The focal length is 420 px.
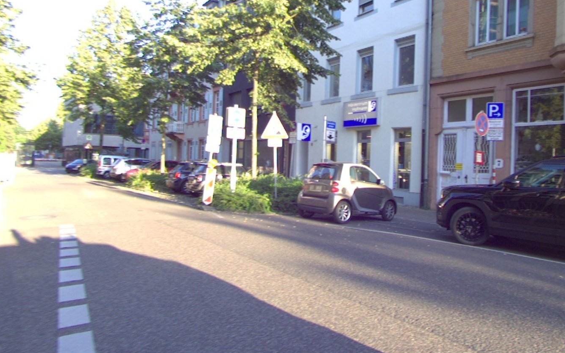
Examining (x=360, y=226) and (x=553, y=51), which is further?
(x=553, y=51)

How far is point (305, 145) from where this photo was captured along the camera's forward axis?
73.0 ft

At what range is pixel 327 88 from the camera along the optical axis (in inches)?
793

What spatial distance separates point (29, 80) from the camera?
18.1 meters

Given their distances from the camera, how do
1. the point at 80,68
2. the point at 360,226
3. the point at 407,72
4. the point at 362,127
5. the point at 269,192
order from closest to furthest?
the point at 360,226
the point at 269,192
the point at 362,127
the point at 407,72
the point at 80,68

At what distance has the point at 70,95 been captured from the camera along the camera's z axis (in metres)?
31.6

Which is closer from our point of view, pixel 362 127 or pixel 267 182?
pixel 267 182

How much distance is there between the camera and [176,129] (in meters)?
35.2

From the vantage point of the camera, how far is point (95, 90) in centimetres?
3348

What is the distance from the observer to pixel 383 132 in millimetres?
17034

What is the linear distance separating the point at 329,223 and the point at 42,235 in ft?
19.9

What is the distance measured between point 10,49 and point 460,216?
19.7 metres

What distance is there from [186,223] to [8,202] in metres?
7.45

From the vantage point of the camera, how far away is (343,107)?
19.0 meters

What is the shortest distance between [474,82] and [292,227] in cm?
855

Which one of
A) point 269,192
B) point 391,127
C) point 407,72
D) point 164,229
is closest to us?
point 164,229

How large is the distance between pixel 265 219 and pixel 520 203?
18.4 feet

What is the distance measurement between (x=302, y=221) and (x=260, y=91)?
6.51 m

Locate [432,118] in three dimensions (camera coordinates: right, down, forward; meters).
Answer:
(5.43, -2.02, 15.00)

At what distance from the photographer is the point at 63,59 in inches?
1326

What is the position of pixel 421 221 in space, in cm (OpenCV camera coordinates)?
(386, 119, 1166)

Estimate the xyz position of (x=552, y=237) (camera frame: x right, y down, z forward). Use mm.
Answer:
(4526, 982, 7032)

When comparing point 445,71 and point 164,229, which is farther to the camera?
point 445,71
